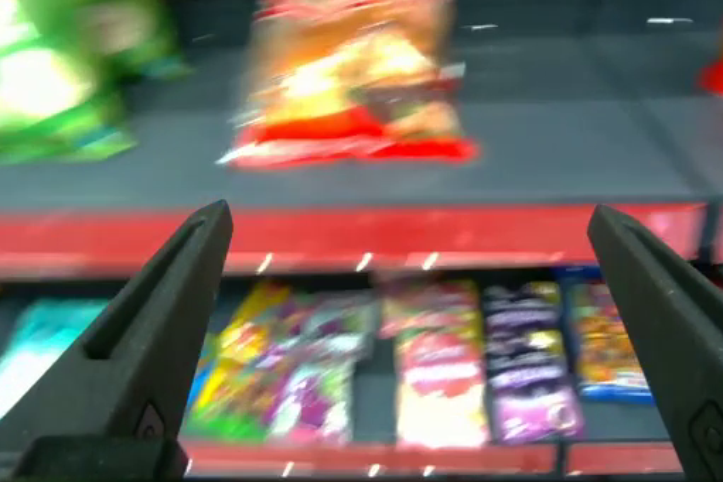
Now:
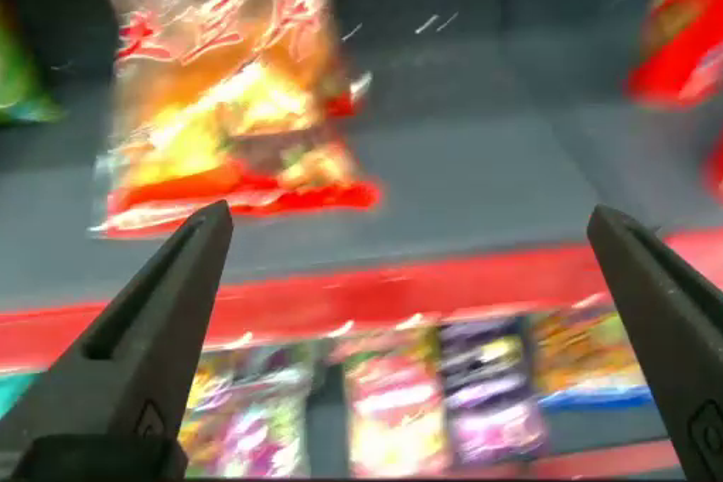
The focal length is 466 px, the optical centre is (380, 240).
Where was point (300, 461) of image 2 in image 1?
[346, 421]
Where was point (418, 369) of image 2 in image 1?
[464, 349]
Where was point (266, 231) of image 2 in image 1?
[372, 172]
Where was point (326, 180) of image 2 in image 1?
[430, 133]
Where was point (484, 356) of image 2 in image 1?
[531, 343]
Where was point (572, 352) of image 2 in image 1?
[620, 347]
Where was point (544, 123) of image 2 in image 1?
[620, 110]
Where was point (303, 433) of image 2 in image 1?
[350, 396]
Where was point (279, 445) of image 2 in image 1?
[327, 404]
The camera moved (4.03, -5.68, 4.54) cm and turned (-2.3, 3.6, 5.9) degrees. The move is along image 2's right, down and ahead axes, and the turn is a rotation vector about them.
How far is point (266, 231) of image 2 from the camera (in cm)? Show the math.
Same point in image 1: (372, 172)
Lens distortion: small
Corrected for the turn = (372, 172) rotated by (2.3, -3.6, -5.9) degrees = (335, 155)
Parallax in y = 155 - 231 = -76 px
Pixels from centre = 155 - 240 = -85 px
Depth = (focal length * move down - pixels from centre * move ahead) / parallax = (466 * (-5.68) - (-85) * 4.54) / (-76) = (-2646.88 - (-385.9)) / (-76) = -2260.98 / (-76) = 29.7 cm
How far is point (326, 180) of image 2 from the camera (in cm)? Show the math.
Same point in image 1: (430, 133)
Lens distortion: small
Corrected for the turn = (430, 133) rotated by (2.3, -3.6, -5.9) degrees = (389, 111)
Parallax in y = 111 - 180 = -69 px
Pixels from centre = 111 - 240 = -129 px
Depth = (focal length * move down - pixels from centre * move ahead) / parallax = (466 * (-5.68) - (-129) * 4.54) / (-69) = (-2646.88 - (-585.66)) / (-69) = -2061.22 / (-69) = 29.9 cm
